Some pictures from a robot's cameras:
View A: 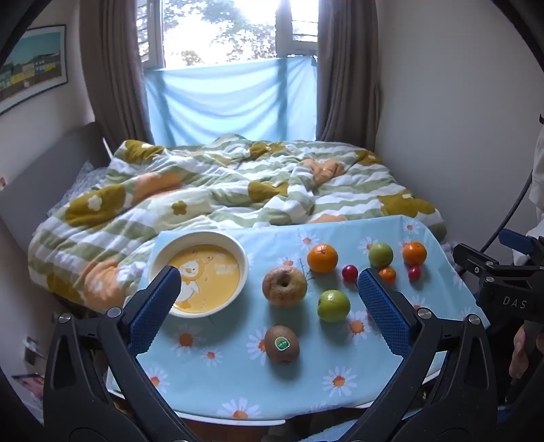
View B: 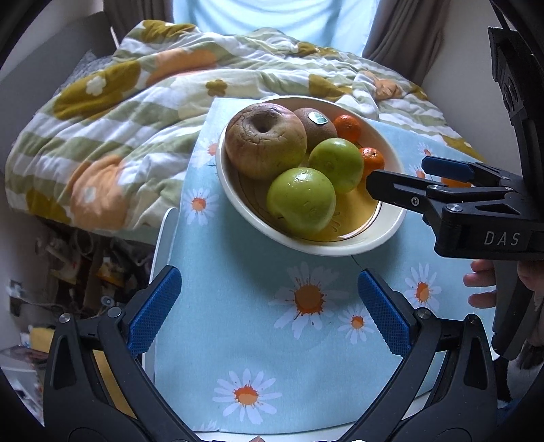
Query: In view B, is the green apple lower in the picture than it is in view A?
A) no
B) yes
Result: A)
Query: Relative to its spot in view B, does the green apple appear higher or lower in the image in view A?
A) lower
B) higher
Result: A)
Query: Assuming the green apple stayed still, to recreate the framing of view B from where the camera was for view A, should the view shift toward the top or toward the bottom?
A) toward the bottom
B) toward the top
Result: A)
